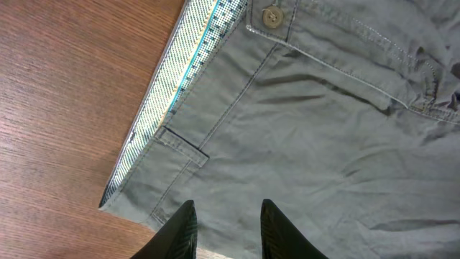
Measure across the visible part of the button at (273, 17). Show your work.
Physical size: about 1.7 cm
Edges: (262, 17), (283, 17)
Apparent size = 283 - 262 = 21 px
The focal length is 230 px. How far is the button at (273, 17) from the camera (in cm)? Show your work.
Depth = focal length * physical size / apparent size = 230 * 1.7 / 21 = 18.6 cm
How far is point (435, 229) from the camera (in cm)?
30.6
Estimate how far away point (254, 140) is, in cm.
21.0
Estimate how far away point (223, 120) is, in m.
0.200
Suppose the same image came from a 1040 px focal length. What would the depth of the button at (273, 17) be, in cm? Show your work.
Depth = focal length * physical size / apparent size = 1040 * 1.7 / 21 = 84.2 cm
